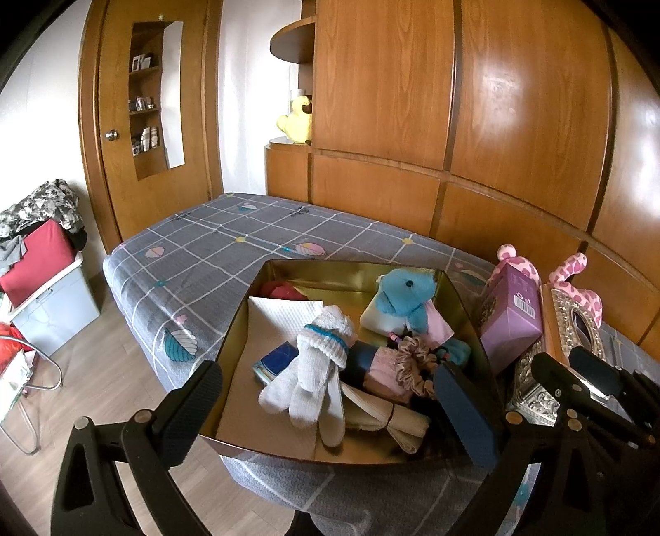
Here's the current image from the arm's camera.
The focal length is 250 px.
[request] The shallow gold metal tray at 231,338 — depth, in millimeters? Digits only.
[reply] 264
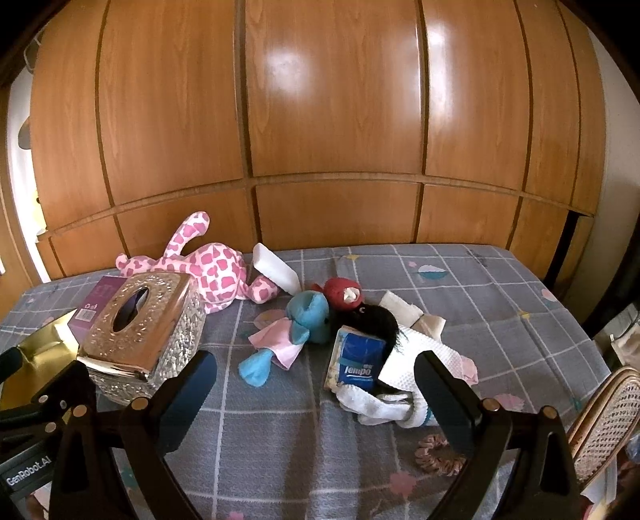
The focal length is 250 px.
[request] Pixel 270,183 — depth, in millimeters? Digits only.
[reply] 495
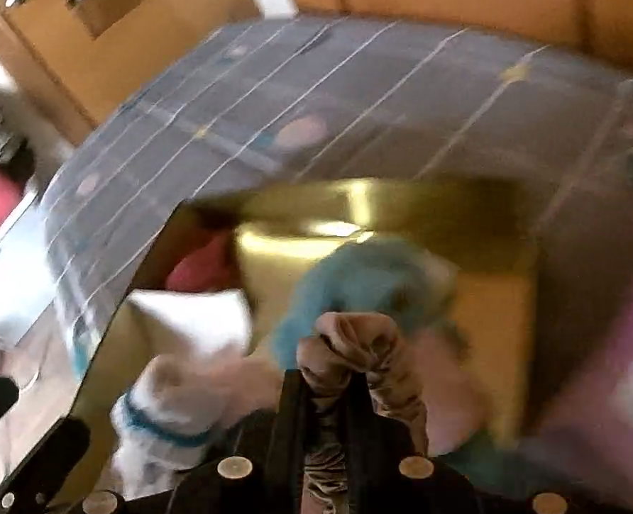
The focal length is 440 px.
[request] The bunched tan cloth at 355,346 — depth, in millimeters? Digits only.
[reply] 104
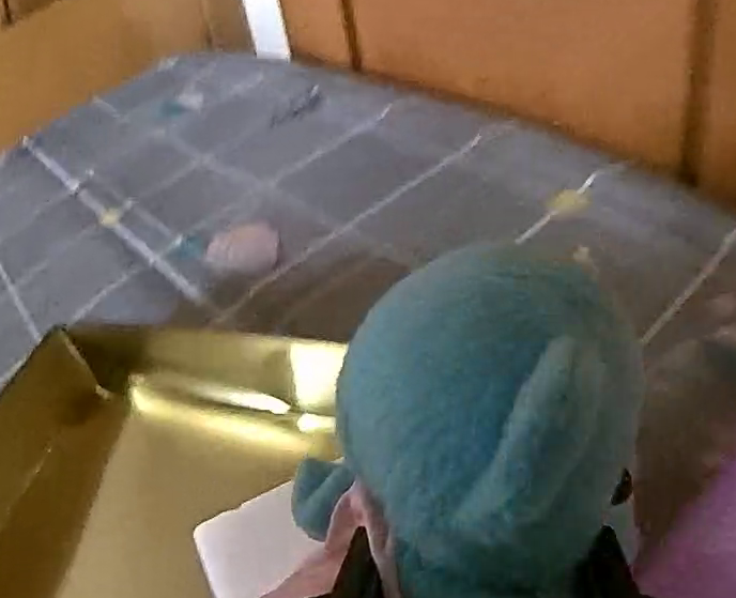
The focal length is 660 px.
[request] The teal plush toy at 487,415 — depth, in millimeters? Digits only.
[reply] 98
